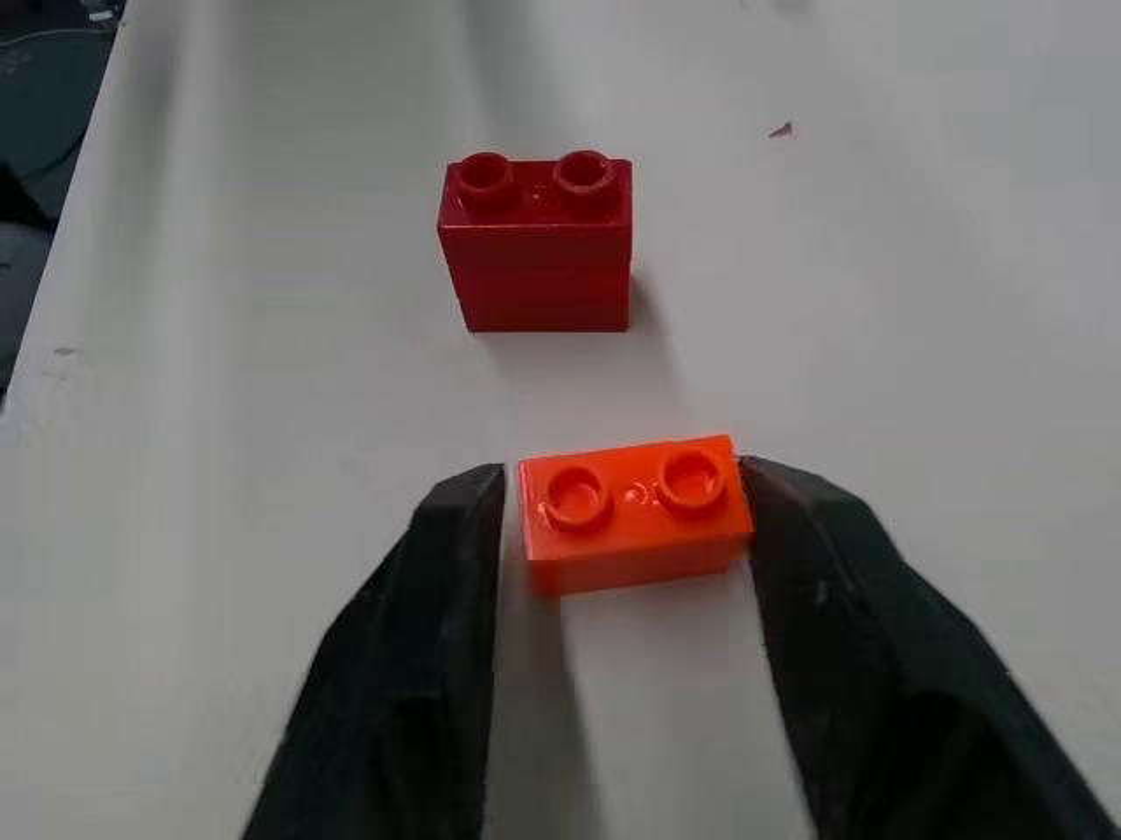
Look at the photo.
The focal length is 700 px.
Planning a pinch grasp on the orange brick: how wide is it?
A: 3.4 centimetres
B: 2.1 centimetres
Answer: B
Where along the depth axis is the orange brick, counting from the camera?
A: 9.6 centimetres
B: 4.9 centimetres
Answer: A
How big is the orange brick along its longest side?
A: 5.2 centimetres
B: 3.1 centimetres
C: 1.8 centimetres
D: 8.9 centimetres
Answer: B
